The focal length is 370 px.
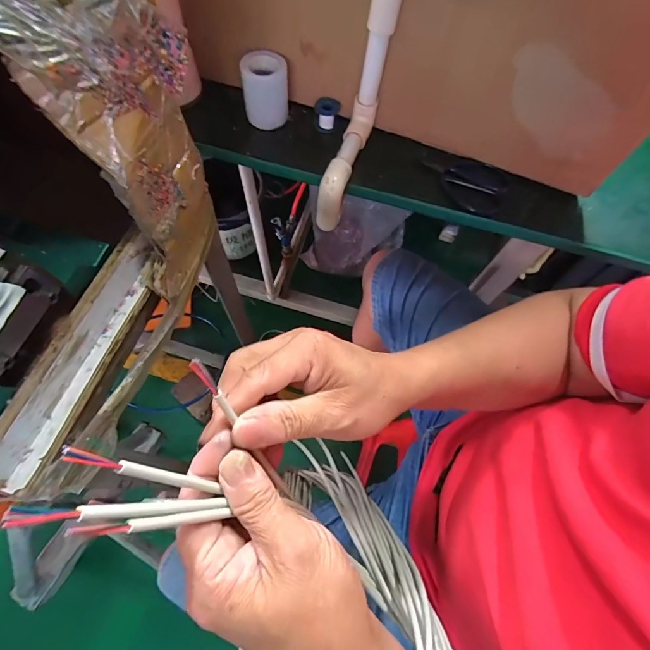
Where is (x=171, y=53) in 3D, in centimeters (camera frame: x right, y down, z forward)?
(-10.4, -18.3, 25.0)

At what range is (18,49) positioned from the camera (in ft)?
0.66

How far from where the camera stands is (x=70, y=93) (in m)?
0.23

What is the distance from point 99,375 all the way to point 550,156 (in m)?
0.48

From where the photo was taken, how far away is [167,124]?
0.934 ft

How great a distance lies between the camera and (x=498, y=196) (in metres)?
0.42

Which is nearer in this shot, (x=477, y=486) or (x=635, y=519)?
(x=635, y=519)

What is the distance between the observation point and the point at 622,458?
0.25 m

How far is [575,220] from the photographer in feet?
1.38

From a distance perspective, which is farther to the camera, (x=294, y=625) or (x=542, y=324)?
(x=542, y=324)

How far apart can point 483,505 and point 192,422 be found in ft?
2.74

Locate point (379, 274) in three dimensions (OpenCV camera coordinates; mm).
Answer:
(89, -83, 613)

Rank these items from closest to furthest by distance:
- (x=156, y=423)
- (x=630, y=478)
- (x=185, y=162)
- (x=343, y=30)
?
(x=630, y=478)
(x=185, y=162)
(x=343, y=30)
(x=156, y=423)

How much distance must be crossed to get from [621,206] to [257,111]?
1.431ft

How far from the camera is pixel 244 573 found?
184 mm

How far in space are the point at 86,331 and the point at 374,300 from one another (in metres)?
0.44

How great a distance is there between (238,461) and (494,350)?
0.706 feet

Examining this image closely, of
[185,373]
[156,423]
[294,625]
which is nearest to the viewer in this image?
[294,625]

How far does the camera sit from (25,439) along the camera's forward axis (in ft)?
0.87

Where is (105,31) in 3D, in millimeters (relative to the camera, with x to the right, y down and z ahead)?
(-128, -172, 217)

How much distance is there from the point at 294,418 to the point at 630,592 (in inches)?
7.82

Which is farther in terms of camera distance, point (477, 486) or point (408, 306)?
point (408, 306)

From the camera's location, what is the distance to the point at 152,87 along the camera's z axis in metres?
0.26
